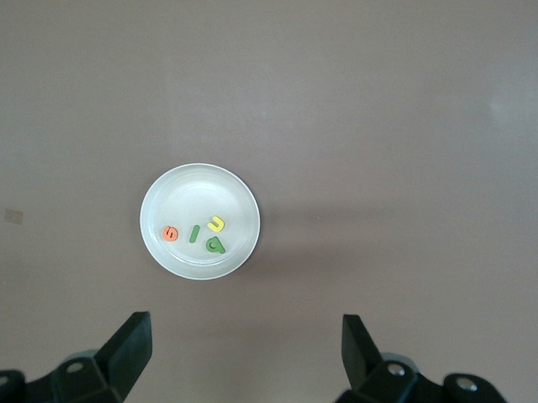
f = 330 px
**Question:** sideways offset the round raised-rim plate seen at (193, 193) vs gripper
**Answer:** 4.6 in to the left

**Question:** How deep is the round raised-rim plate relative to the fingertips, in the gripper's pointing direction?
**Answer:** 15.7 in

